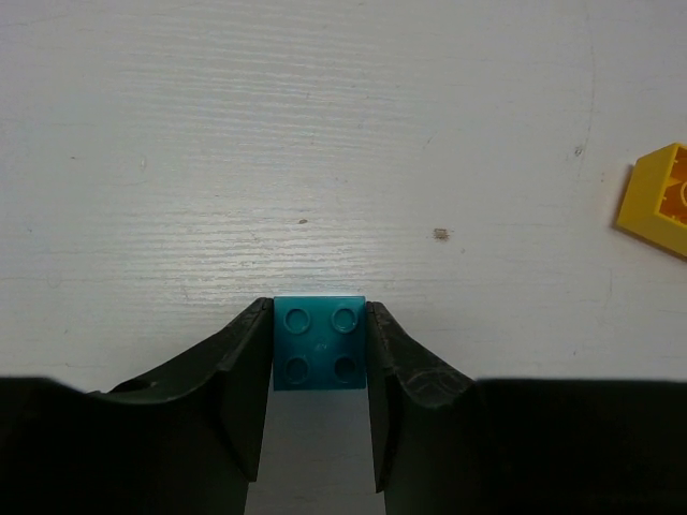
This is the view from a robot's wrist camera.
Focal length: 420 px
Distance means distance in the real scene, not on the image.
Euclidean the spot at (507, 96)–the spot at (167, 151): 0.143 metres
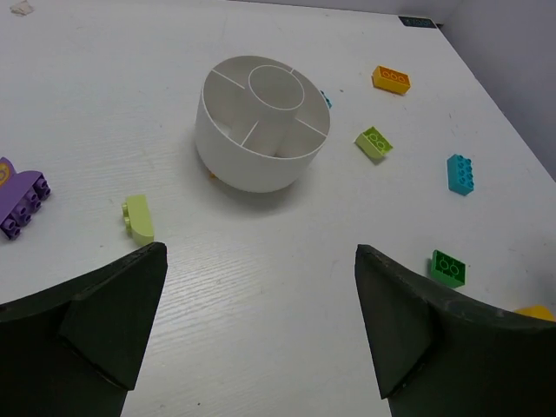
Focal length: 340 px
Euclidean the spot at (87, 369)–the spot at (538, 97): 0.903 metres
